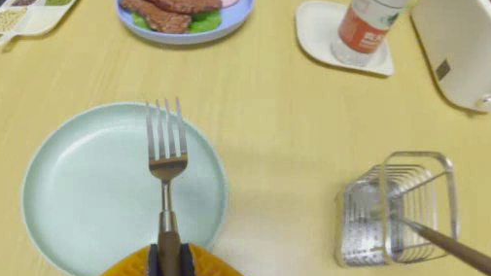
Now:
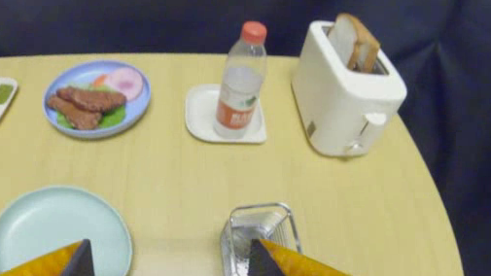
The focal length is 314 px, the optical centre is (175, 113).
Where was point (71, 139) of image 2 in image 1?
[150, 45]
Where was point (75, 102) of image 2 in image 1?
[158, 1]
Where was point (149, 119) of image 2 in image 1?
[250, 29]
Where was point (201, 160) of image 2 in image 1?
[315, 86]
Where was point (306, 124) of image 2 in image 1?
[435, 64]
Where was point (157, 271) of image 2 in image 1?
[251, 228]
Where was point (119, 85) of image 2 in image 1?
out of view
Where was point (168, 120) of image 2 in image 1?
[274, 34]
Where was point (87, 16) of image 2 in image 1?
out of view
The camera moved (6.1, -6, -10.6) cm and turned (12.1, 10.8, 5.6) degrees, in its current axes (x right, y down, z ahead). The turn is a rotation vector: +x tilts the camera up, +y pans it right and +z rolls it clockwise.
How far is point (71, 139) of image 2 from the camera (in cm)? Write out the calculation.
Same point in image 1: (150, 45)
Lens distortion: too large to triangulate
Depth: about 52.1 cm
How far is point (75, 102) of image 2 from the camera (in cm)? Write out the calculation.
Same point in image 1: (158, 1)
Lens distortion: too large to triangulate
Depth: about 53.8 cm
